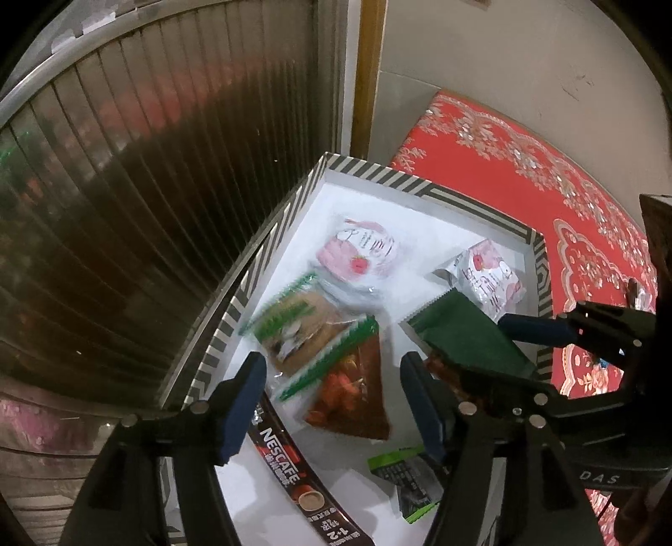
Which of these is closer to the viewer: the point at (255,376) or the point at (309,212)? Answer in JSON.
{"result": "point at (255,376)"}
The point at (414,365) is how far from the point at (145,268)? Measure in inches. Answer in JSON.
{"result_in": 11.2}
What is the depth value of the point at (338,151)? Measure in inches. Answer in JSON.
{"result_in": 24.4}
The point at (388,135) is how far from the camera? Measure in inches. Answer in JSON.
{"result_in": 24.6}
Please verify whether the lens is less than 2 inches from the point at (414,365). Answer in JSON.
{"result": false}
